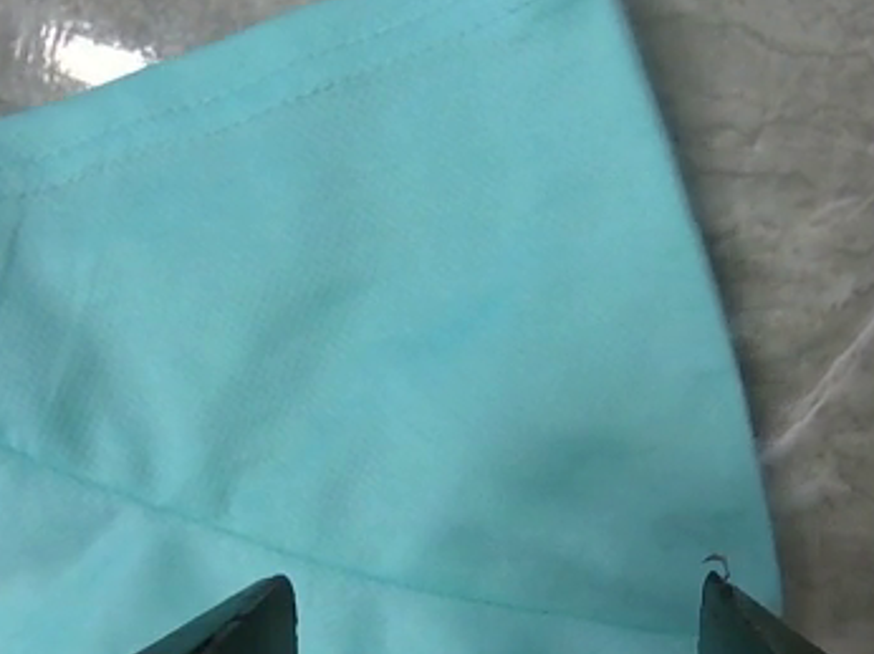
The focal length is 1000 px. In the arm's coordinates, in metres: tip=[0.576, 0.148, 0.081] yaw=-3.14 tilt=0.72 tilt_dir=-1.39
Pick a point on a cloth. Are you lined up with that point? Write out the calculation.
Cloth: at (332, 301)
Where the gripper would land, going straight down: (545, 525)
Offset right in the picture ≈ -0.044 m
Offset up in the picture ≈ 0.044 m
Picture right, in the arm's axes = (cos(yaw), sin(yaw)) = (cos(-3.14), sin(-3.14)) = (-1.000, -0.002)
Picture up, in the arm's axes = (-sin(yaw), cos(yaw)) = (0.002, -1.000)
Move = offset right · picture right + offset up · picture up = -0.044 · (-1.000, -0.002) + 0.044 · (0.002, -1.000) = (0.044, -0.044) m
Goal = tip + move = (0.576, 0.148) + (0.044, -0.044) = (0.620, 0.104) m
Length of the move = √(0.044² + (-0.044)²) = 0.062 m
Lined up (within 0.02 m)? 0.062 ≥ 0.02, so no
